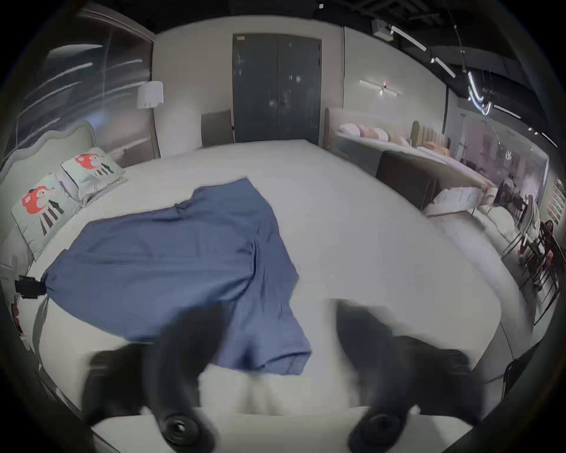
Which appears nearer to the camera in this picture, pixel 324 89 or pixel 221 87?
pixel 221 87

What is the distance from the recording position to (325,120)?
7.934 feet

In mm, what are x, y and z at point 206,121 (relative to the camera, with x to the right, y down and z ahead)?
(-895, -1243, 1580)

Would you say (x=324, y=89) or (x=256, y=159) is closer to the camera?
(x=256, y=159)

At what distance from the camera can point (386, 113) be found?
2438mm

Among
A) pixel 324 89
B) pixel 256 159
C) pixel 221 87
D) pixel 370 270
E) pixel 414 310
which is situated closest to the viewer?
pixel 414 310

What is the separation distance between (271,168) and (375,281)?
1.711 feet

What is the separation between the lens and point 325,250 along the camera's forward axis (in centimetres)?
26.1

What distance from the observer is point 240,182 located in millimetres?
459

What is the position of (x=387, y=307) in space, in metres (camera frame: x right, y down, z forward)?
(0.136, 0.104, 0.174)

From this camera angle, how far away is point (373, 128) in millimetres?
2232

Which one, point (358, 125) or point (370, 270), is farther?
point (358, 125)

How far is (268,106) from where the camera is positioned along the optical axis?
220.8 cm

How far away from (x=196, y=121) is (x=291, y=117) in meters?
1.54

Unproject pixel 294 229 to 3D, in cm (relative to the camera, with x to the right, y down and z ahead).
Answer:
(2.0, 0.3, 30.4)

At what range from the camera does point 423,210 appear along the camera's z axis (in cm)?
104.5

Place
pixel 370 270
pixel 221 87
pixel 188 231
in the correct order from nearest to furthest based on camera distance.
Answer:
pixel 370 270 < pixel 188 231 < pixel 221 87

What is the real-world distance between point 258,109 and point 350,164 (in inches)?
90.11

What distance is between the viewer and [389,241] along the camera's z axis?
278 mm

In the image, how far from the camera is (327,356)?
0.438 ft

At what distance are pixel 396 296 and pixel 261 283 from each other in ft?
0.61

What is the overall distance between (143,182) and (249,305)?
29.96 inches

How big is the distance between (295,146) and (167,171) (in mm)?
780
